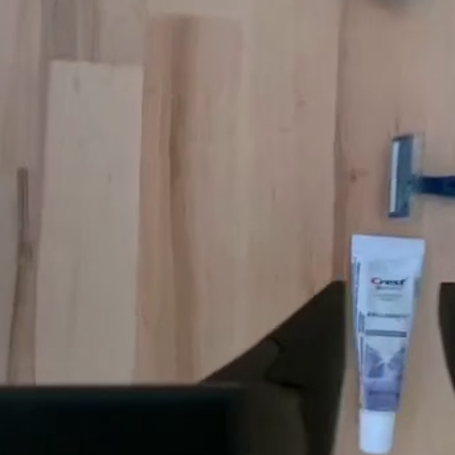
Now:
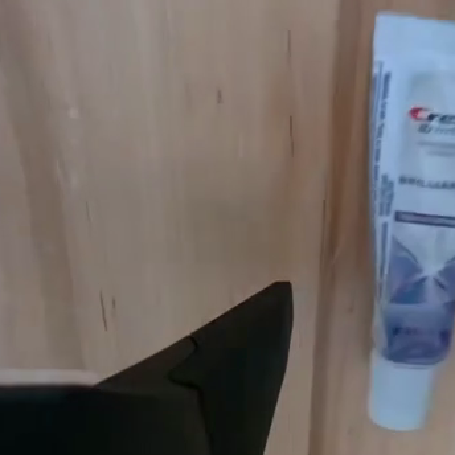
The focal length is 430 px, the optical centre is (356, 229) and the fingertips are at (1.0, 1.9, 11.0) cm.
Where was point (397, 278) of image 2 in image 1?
[369, 364]
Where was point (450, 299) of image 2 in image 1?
[397, 374]
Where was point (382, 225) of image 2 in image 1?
[360, 337]
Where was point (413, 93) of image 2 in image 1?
[371, 270]
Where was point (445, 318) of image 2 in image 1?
[395, 384]
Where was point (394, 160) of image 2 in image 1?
[364, 304]
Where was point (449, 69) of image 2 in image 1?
[388, 258]
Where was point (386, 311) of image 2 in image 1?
[365, 382]
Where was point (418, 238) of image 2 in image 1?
[378, 343]
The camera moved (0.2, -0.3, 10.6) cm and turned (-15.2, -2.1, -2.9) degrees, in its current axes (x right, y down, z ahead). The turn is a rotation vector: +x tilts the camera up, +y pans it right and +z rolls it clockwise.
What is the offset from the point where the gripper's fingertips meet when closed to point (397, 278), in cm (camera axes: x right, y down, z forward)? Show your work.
In image 1: (369, 364)
Lens distortion: small
Without the rotation = (369, 364) rotated by (15.2, 2.1, 2.9) degrees = (380, 247)
Shift in y = 247 - 278 = -31 px
Pixels from centre = 247 - 229 = 18 px
Depth = (focal length × move down - pixels from centre × move ahead) / shift = (430 × (-0.3) - 18 × 10.6) / (-31) = (-129 - 190.8) / (-31) = -319.8 / (-31) = 10.3 cm
Right of the camera = (x - centre x) × depth / focal length = (397 - 356) × 10.3 / 430 = 1.0 cm
Down from the camera = (y - centre y) × depth / focal length = (278 - 229) × 10.3 / 430 = 1.2 cm
From the fingertips = (right, down, depth) - fingertips = (1.0, 1.2, 10.3) - (1.0, 1.9, 11.0) = (0.0, -0.7, -0.7) cm
Between the fingers? yes
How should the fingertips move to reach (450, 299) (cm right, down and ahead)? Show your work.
In image 1: (397, 374)
Lens distortion: small
Without the rotation = (397, 374) rotated by (15.2, 2.1, 2.9) degrees = (406, 257)
Shift in x = 406 - 450 = -44 px
Pixels from centre = 406 - 356 = 50 px
Depth = (focal length × move right - pixels from centre × move ahead) / shift = (430 × 0.2 - 50 × 10.6) / (-44) = (86 - 530) / (-44) = -444 / (-44) = 10.1 cm
Right of the camera = (x - centre x) × depth / focal length = (450 - 356) × 10.1 / 430 = 2.2 cm
Down from the camera = (y - centre y) × depth / focal length = (299 - 229) × 10.1 / 430 = 1.6 cm
From the fingertips = (right, down, depth) - fingertips = (2.2, 1.6, 10.1) - (1.0, 1.9, 11.0) = (1.2, -0.3, -0.9) cm
Between the fingers? yes
